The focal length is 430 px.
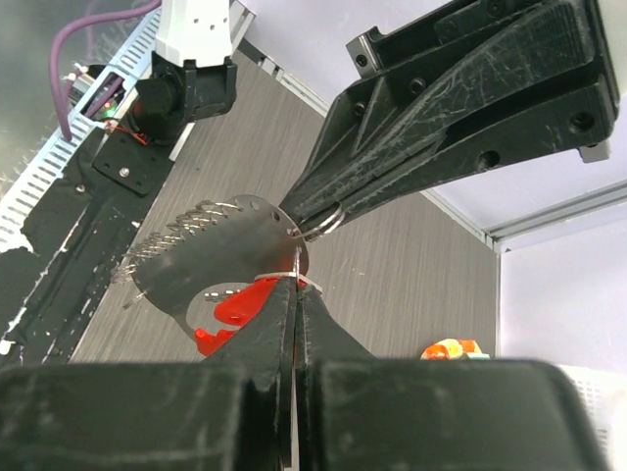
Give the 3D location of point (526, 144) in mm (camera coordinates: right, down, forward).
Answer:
(79, -34, 158)

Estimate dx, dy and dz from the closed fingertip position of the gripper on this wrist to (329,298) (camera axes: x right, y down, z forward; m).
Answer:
(0.030, 0.074, 0.482)

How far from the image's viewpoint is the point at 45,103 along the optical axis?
46.7 cm

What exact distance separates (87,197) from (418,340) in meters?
0.548

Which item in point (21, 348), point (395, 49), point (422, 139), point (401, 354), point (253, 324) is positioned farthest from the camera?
point (401, 354)

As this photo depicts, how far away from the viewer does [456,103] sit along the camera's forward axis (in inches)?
6.03

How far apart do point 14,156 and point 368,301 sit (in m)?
0.506

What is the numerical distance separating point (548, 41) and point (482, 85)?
2.3cm

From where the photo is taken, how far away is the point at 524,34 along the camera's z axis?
5.53 inches

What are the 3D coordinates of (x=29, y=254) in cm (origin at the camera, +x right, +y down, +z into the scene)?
(-28.2, 1.9, 41.1)

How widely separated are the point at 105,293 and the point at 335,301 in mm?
321

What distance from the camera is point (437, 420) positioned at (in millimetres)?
32

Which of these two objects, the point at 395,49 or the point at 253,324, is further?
the point at 395,49

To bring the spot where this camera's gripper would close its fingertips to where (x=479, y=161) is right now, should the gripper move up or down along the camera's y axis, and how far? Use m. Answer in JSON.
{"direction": "up", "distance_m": 0.048}

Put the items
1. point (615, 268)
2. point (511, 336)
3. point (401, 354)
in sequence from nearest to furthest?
point (401, 354)
point (615, 268)
point (511, 336)

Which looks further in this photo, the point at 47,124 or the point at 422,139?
the point at 47,124

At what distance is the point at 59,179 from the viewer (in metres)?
0.448

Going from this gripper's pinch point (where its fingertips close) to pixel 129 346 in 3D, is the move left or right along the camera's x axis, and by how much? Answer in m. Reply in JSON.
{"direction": "left", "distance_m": 0.189}

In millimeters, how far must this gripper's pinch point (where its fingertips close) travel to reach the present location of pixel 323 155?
67

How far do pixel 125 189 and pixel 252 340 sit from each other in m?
0.458

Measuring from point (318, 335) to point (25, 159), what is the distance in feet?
1.541

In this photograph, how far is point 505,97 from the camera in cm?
15.5

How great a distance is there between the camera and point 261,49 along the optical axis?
77.4 centimetres

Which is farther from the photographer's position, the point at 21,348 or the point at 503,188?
the point at 503,188

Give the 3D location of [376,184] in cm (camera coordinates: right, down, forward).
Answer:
(2.4, -1.9, 16.3)

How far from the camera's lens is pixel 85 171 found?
469 mm

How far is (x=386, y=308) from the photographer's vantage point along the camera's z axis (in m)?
0.700
